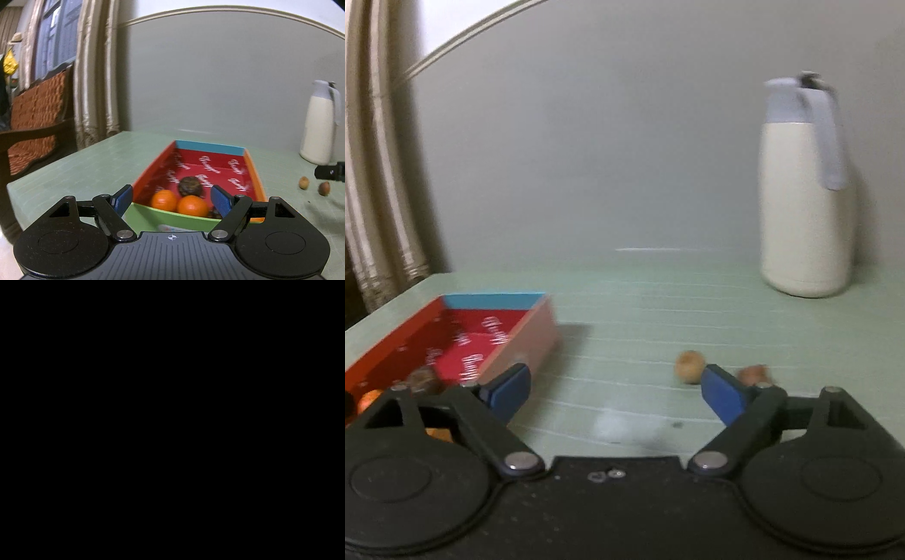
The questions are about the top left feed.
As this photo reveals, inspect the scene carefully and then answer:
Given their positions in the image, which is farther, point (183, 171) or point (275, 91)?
point (275, 91)

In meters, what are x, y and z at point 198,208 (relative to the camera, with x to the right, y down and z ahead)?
(0.032, 0.074, 0.185)

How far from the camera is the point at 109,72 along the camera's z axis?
0.611 meters

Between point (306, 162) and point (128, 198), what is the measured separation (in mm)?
530

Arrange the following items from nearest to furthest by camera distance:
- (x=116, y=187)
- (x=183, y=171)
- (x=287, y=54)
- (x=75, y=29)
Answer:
1. (x=116, y=187)
2. (x=183, y=171)
3. (x=287, y=54)
4. (x=75, y=29)

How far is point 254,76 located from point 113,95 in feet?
1.912

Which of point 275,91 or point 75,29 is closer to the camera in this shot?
point 275,91

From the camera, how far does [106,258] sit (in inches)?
1.76

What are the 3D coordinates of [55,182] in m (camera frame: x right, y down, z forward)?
(-0.254, 0.073, 0.280)

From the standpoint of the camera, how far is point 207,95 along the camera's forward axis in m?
0.572

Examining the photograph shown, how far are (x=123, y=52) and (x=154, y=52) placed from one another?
0.172m

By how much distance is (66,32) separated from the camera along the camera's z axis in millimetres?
993

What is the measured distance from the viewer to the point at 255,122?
528 millimetres

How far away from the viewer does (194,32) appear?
0.510m

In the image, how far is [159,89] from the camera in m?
0.638

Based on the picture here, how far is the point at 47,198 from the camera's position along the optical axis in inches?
8.79

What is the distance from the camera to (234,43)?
0.469 metres

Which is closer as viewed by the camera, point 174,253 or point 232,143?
point 174,253

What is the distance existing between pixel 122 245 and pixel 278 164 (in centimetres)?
45.9

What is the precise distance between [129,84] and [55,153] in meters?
0.507

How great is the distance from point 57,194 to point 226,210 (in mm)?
296

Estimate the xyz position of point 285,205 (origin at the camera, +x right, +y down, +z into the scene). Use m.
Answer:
(0.069, 0.035, 0.077)

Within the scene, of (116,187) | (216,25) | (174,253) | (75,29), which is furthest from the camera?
(75,29)
